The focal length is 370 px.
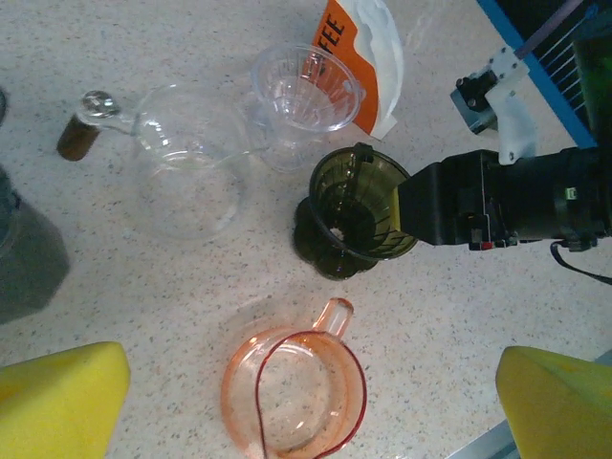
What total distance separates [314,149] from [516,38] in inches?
20.04

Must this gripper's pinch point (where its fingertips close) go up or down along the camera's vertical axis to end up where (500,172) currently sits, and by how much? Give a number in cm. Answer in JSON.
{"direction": "up", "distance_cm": 7.2}

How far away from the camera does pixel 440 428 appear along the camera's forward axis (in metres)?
0.34

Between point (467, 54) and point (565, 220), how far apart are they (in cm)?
46.8

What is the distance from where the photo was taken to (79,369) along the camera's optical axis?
76 millimetres

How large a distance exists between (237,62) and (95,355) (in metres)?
0.43

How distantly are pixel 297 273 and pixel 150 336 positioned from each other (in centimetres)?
13.9

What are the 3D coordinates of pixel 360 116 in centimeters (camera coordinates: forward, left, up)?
(44.1, -6.5, 13.4)

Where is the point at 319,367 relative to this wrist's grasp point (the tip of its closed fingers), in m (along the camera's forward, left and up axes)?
(0.236, -0.011, -0.088)

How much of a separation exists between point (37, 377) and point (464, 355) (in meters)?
0.38

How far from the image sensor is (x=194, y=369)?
0.30 meters

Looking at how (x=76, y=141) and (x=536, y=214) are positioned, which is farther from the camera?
(x=76, y=141)

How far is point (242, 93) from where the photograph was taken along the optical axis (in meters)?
0.43

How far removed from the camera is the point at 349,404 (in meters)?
0.31

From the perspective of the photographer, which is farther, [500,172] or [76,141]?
[76,141]

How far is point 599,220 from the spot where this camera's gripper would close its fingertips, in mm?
208

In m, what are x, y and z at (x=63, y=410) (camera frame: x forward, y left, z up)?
(0.071, 0.047, -0.035)

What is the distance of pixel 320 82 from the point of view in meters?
0.39

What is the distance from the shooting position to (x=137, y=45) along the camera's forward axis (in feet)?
1.35

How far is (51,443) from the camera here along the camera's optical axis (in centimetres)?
6.8

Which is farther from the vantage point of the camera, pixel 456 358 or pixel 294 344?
pixel 456 358

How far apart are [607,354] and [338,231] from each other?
348 mm

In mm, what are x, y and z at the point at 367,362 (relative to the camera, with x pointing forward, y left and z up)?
(343, -57, -124)

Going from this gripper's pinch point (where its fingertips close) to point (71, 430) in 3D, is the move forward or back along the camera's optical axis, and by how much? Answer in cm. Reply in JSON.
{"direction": "back", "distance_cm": 2.0}

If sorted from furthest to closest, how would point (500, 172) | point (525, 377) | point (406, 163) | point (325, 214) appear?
point (406, 163) > point (325, 214) > point (500, 172) > point (525, 377)

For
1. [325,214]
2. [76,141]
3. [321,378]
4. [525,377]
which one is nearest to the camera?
[525,377]

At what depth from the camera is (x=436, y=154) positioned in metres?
0.48
